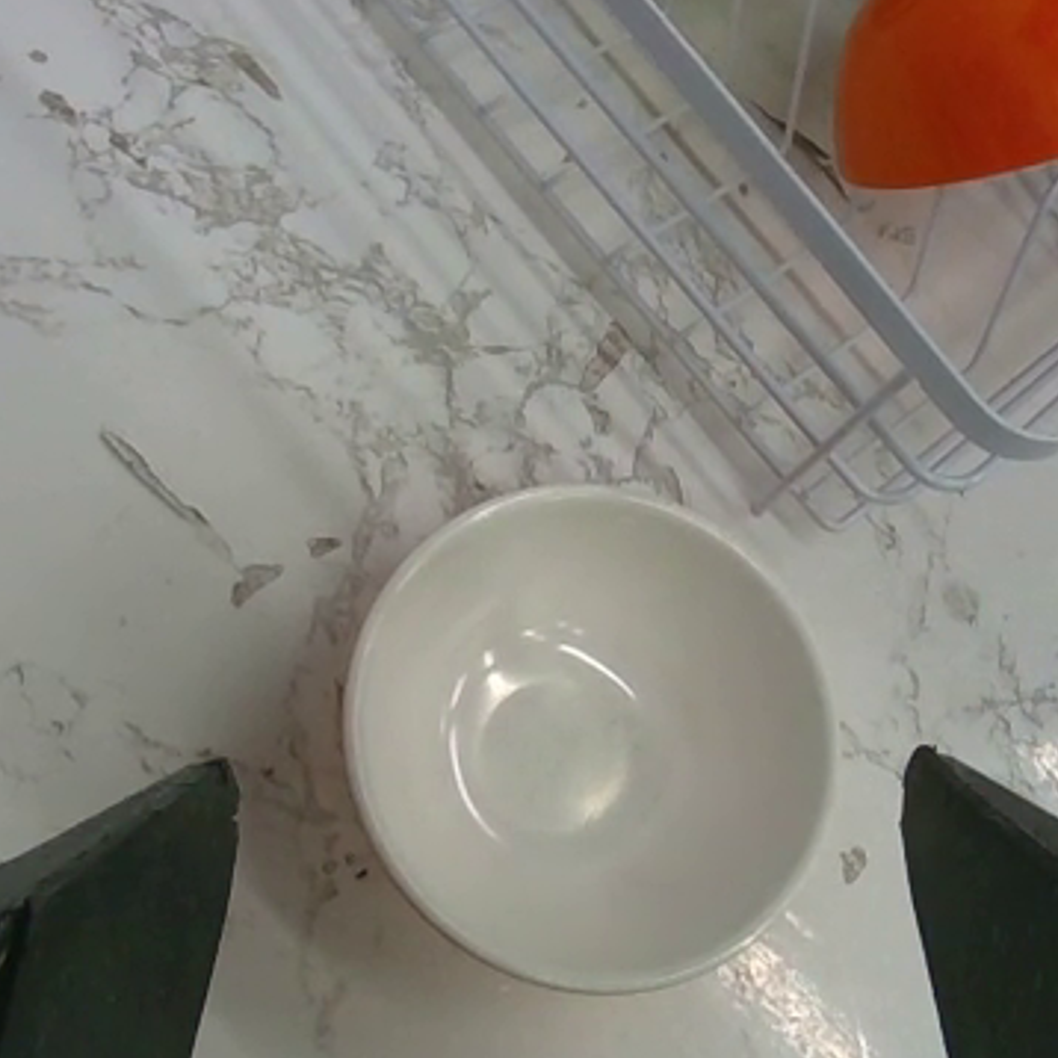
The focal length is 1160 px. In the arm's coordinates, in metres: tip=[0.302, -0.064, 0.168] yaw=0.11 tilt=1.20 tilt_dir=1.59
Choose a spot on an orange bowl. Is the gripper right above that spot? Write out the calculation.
Orange bowl: pixel (1006, 48)
Where the gripper would land: (453, 886)
Offset right in the image ≈ 0.127 m
Offset up in the image ≈ 0.205 m
Image right, in the arm's axes = (cos(yaw), sin(yaw)) = (cos(0.11), sin(0.11)) = (0.994, 0.110)
Image up, in the arm's axes = (-sin(yaw), cos(yaw)) = (-0.110, 0.994)
Move = offset right × image right + offset up × image up = 0.127 × (0.994, 0.110) + 0.205 × (-0.110, 0.994) = (0.104, 0.218) m
Goal = tip + move = (0.302, -0.064) + (0.104, 0.218) = (0.406, 0.154) m
Distance to move = √(0.104² + 0.218²) = 0.242 m
Lined up (within 0.02 m)? 0.242 ≥ 0.02, so no
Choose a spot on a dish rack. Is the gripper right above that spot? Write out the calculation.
Dish rack: pixel (524, 33)
Where the gripper would land: (453, 886)
Offset right in the image ≈ 0.018 m
Offset up in the image ≈ 0.280 m
Image right, in the arm's axes = (cos(yaw), sin(yaw)) = (cos(0.11), sin(0.11)) = (0.994, 0.110)
Image up, in the arm's axes = (-sin(yaw), cos(yaw)) = (-0.110, 0.994)
Move = offset right × image right + offset up × image up = 0.018 × (0.994, 0.110) + 0.280 × (-0.110, 0.994) = (-0.013, 0.280) m
Goal = tip + move = (0.302, -0.064) + (-0.013, 0.280) = (0.289, 0.216) m
Distance to move = √((-0.013)² + 0.280²) = 0.280 m
Lined up (within 0.02 m)? 0.280 ≥ 0.02, so no
